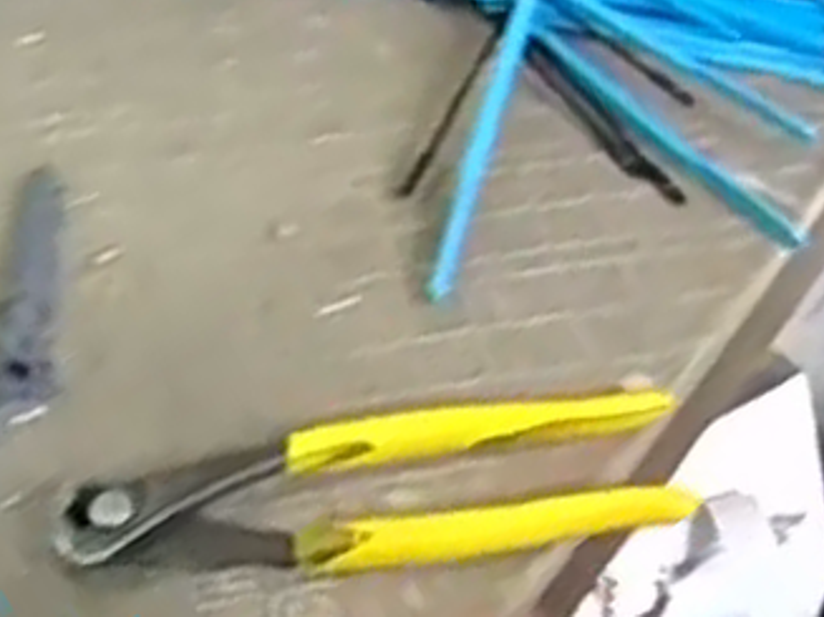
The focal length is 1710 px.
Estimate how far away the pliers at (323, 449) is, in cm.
46.6
